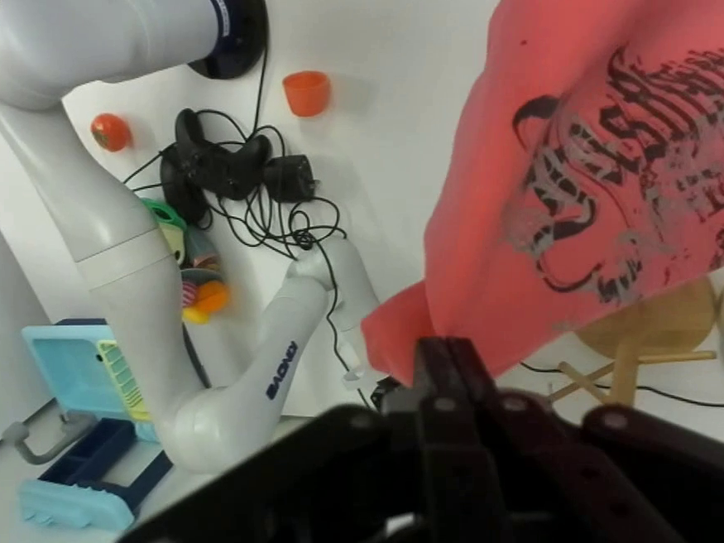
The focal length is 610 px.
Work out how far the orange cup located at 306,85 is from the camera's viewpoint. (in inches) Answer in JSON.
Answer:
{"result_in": 30.3}
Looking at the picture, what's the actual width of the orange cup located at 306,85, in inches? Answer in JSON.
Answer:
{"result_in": 2.2}
